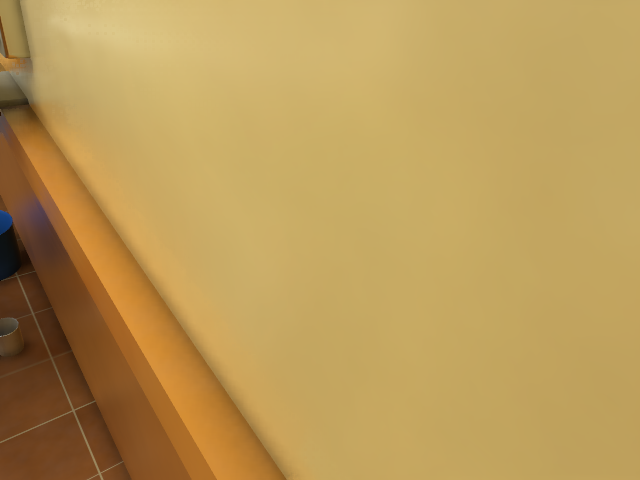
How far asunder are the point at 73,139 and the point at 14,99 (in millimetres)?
320

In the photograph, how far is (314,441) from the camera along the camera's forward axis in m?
0.365

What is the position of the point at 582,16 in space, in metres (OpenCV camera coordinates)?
(0.078, -0.066, 0.146)

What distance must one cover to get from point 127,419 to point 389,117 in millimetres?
1038

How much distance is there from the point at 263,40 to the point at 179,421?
1.183 ft

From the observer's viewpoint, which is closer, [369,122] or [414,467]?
[369,122]

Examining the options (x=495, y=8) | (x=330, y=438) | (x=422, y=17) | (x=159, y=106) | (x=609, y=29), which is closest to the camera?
(x=609, y=29)

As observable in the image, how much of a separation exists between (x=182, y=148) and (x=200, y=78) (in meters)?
0.078

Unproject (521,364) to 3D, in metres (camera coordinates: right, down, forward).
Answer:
(0.081, 0.050, 0.198)

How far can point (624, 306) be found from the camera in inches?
6.26

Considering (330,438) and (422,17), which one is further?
(330,438)

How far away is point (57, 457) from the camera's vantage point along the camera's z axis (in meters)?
1.284

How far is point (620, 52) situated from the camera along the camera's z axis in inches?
5.53

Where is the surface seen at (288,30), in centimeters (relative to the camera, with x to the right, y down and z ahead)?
(-1.7, -11.0, 25.7)

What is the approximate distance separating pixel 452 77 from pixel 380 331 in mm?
137

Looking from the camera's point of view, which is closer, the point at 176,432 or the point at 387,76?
the point at 387,76

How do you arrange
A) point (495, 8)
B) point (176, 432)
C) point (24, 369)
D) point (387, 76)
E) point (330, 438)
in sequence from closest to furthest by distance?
point (495, 8) → point (387, 76) → point (330, 438) → point (176, 432) → point (24, 369)

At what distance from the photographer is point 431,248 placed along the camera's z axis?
0.719ft

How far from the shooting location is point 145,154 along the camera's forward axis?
0.490 meters

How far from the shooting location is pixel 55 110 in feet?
2.527

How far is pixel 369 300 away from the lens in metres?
0.265

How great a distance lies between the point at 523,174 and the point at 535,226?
0.063 feet

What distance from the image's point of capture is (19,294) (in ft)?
5.625
